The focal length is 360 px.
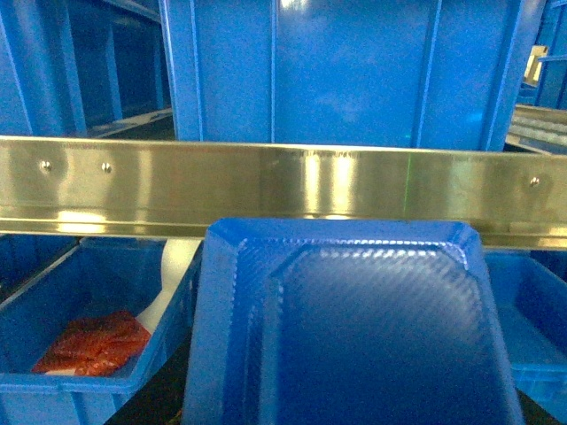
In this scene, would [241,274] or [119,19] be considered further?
[119,19]

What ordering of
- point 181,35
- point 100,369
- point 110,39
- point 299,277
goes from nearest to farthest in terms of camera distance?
point 299,277 → point 181,35 → point 110,39 → point 100,369

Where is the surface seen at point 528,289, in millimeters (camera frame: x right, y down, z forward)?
(650, 191, 979)

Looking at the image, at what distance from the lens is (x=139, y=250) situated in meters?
0.979

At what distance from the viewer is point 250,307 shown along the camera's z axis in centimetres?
7.1

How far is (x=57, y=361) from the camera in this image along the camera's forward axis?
0.773 m

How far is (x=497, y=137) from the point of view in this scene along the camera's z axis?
337mm

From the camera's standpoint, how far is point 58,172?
12.55 inches

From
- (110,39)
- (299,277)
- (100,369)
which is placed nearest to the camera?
(299,277)

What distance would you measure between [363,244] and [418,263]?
0.012m

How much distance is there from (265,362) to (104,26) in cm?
49.4

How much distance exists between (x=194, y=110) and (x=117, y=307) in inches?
33.70

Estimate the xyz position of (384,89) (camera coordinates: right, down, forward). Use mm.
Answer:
(83, -118, 321)

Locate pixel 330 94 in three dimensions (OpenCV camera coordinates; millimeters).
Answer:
(34, -114, 322)

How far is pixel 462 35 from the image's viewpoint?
303 millimetres

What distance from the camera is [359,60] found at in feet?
1.019

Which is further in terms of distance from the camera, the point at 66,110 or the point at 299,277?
the point at 66,110

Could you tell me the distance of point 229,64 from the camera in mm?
311

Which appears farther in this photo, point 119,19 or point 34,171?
point 119,19

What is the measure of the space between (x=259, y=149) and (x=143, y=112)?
32.7 centimetres

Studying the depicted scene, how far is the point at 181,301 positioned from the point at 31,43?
584 millimetres

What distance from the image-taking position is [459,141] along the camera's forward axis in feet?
1.117

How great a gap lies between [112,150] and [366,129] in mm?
228
